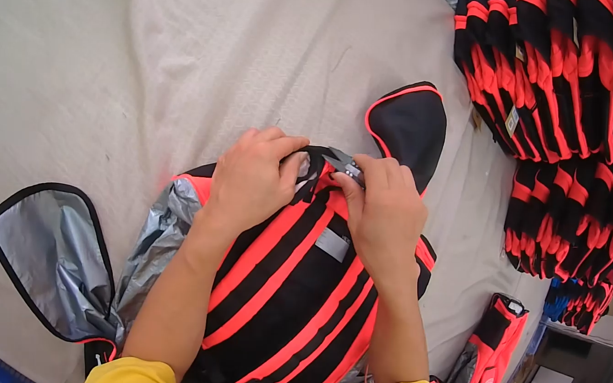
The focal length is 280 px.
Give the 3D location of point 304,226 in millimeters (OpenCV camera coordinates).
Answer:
(-3, 47, 377)

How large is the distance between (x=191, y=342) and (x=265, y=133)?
0.277m

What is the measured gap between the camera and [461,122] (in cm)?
58.2

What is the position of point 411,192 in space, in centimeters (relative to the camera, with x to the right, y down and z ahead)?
(11.9, 0.2, 30.3)

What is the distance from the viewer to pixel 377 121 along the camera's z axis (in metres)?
0.427

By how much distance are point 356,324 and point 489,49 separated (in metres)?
0.658

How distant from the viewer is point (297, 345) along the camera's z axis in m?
0.326

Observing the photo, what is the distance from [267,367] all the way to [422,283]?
357mm

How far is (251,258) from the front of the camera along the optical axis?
346 millimetres

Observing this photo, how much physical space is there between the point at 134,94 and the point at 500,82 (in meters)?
0.740

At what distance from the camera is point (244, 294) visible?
1.120ft

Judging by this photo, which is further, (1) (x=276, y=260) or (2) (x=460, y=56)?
(2) (x=460, y=56)

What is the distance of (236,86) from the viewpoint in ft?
1.183

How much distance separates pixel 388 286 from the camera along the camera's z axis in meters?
0.291

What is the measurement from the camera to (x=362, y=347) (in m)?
0.428

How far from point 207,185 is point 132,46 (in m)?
0.219

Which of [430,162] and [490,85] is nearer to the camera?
[430,162]

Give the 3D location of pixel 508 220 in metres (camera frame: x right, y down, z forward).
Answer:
(0.679, 0.113, 0.761)

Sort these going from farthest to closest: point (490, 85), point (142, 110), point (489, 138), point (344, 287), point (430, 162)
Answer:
point (489, 138), point (490, 85), point (430, 162), point (344, 287), point (142, 110)

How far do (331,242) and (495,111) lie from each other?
1.859 feet

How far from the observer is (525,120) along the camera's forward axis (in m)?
0.546

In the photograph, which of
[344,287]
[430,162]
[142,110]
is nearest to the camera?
[142,110]

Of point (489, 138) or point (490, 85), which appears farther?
point (489, 138)
